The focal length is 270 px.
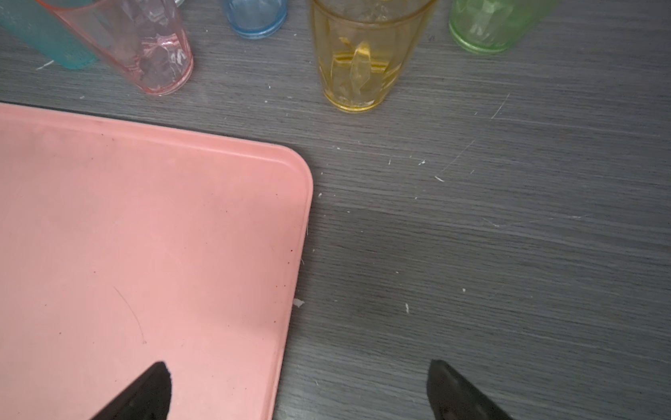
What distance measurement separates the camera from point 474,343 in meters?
0.19

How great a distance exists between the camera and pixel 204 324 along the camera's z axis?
0.19 meters

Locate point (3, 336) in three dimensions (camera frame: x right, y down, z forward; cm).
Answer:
(-26.1, 9.3, 17.5)

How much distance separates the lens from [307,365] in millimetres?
184

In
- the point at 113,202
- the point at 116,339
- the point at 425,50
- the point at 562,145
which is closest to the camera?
the point at 116,339

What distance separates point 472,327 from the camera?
7.68 inches

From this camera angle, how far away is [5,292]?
0.602 ft

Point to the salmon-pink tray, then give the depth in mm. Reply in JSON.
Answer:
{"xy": [98, 248], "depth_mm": 196}

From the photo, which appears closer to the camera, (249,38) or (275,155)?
(275,155)

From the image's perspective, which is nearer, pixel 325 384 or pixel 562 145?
pixel 325 384

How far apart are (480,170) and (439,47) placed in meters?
0.11

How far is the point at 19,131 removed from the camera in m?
0.22

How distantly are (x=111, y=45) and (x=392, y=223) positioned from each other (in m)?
0.24

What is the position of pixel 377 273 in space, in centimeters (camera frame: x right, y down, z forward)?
(3.0, 4.5, 20.2)

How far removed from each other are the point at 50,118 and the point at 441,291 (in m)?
0.37

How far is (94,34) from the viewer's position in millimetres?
166

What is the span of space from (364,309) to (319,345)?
0.04m

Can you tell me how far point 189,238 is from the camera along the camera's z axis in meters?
0.20
